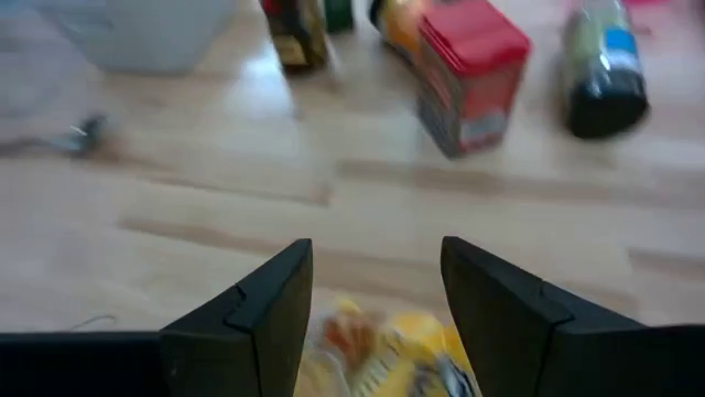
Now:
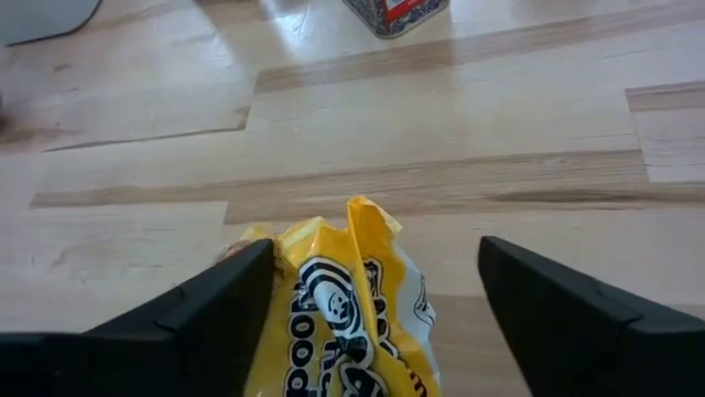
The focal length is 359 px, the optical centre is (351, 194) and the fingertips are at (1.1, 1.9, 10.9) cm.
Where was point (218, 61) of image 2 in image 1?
[304, 139]
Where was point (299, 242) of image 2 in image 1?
[428, 336]
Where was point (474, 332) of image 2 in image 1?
out of view
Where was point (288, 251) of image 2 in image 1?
[417, 340]
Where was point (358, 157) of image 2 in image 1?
[423, 253]
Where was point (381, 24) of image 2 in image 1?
[450, 146]
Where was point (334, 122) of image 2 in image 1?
[403, 219]
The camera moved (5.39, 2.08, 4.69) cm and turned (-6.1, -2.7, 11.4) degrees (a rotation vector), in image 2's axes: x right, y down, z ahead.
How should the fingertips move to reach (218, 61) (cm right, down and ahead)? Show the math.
Same point in image 1: (304, 139)
Lens distortion: small
Corrected for the turn = (304, 139) rotated by (6.1, 2.7, -11.4) degrees = (306, 109)
Disparity in x = 306 - 218 = 88 px
Pixels from centre = 306 - 351 = -45 px
Depth = (focal length * move right - pixels from centre * move ahead) / disparity = (359 * 5.39 - (-45) * 4.69) / 88 = (1935.01 - (-211.05)) / 88 = 2146.06 / 88 = 24.4 cm
Right of the camera = (x - centre x) * depth / focal length = (218 - 351) * 24.4 / 359 = -9.0 cm
Down from the camera = (y - centre y) * depth / focal length = (61 - 194) * 24.4 / 359 = -9.0 cm
Offset = (right, down, depth) - fingertips = (-9.0, -9.0, 24.4) - (1.1, 1.9, 10.9) = (-10.1, -10.9, 13.5) cm
If I closed now, would that point be between the fingertips? no
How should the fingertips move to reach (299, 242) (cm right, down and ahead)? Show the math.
Same point in image 1: (428, 336)
Lens distortion: small
Corrected for the turn = (428, 336) rotated by (6.1, 2.7, -11.4) degrees = (465, 276)
Disparity in x = 465 - 299 = 166 px
Pixels from centre = 465 - 351 = 114 px
Depth = (focal length * move right - pixels from centre * move ahead) / disparity = (359 * 5.39 - 114 * 4.69) / 166 = (1935.01 - 534.66) / 166 = 1400.35 / 166 = 8.4 cm
Right of the camera = (x - centre x) * depth / focal length = (299 - 351) * 8.4 / 359 = -1.2 cm
Down from the camera = (y - centre y) * depth / focal length = (242 - 194) * 8.4 / 359 = 1.1 cm
Offset = (right, down, depth) - fingertips = (-1.2, 1.1, 8.4) - (1.1, 1.9, 10.9) = (-2.3, -0.8, -2.5) cm
If I closed now, would that point be between the fingertips? maybe
